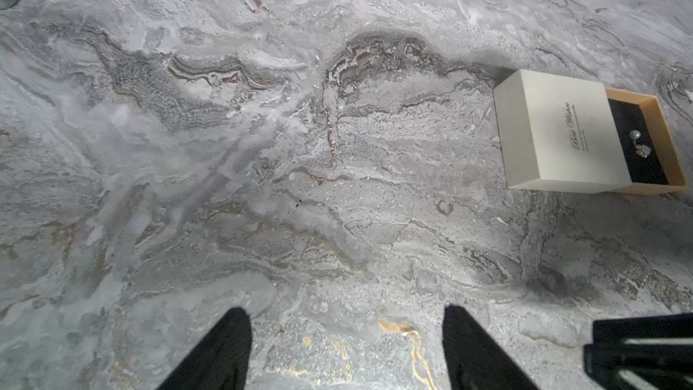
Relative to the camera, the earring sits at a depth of 28 centimeters.
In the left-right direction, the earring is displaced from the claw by 28 centimeters right.
